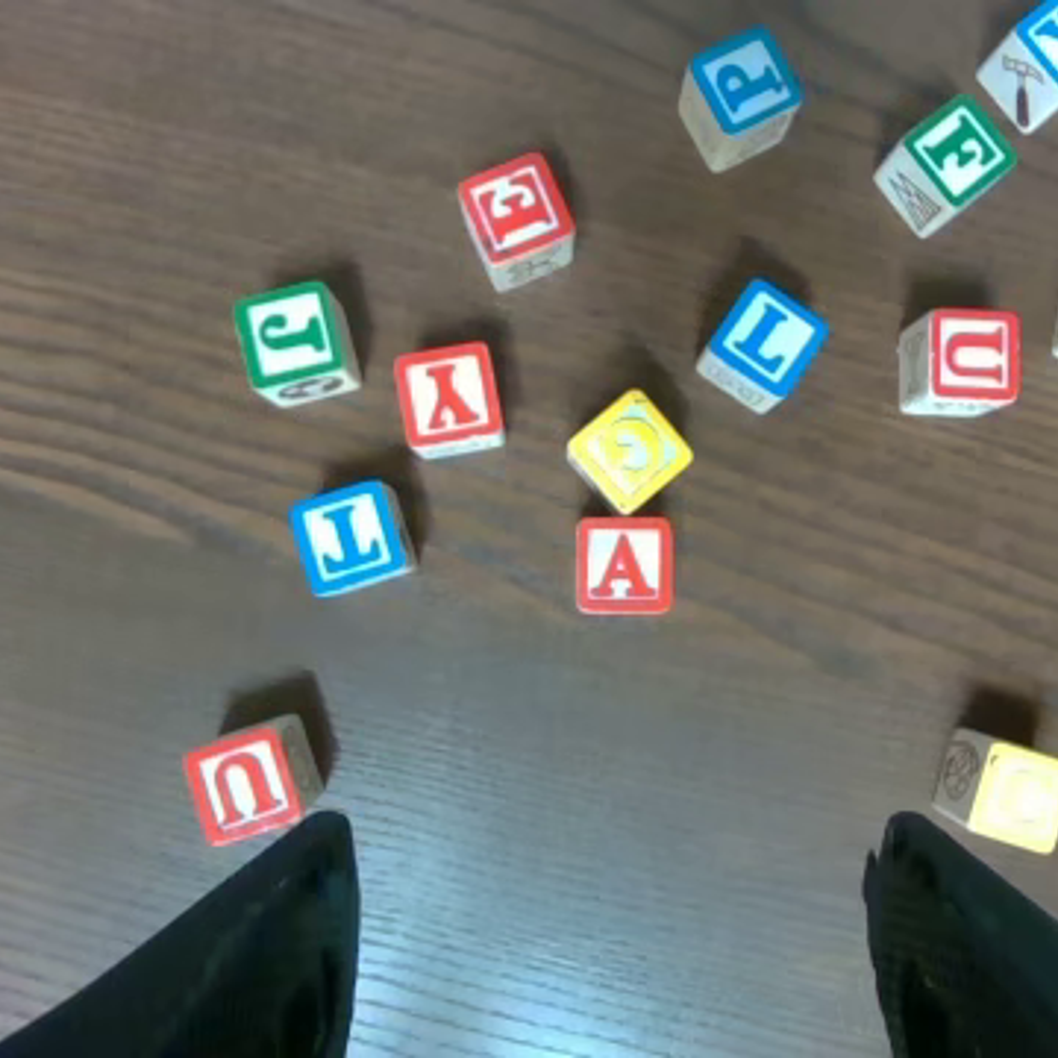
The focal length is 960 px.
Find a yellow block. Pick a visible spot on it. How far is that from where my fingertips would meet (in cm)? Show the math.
Where the fingertips would meet: at (596, 867), depth ≈ 9.5 cm
Yellow block: at (630, 454), depth ≈ 30.7 cm
Ahead = object depth - fingertip depth = 30.7 - 9.5 = 21.2 cm
Right of the fingertips ≈ 0.9 cm
Down from the fingertips ≈ -5.8 cm
Total distance = √(ahead² + right² + down²) = √(21.2² + 0.9² + (-5.8)²) = 22.0 cm
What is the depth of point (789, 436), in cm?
34.0
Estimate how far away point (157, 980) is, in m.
0.062
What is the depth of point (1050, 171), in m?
0.351
